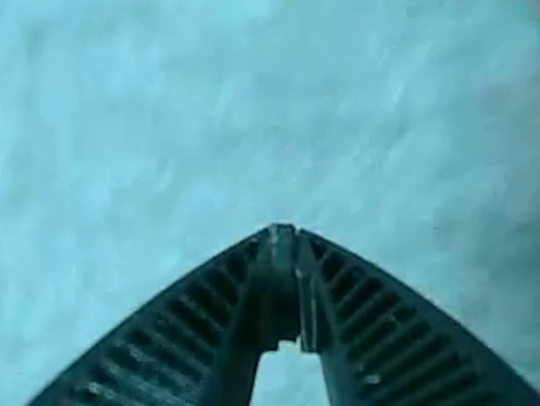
Okay, the point at <260, 375> versus the point at <251, 117>: which one's closer to the camera?
the point at <251, 117>

How far is the point at <114, 367> from the point at <157, 356>?
0.5 cm

What's the distance to the point at <157, 356> from the camera position?
10.0 cm

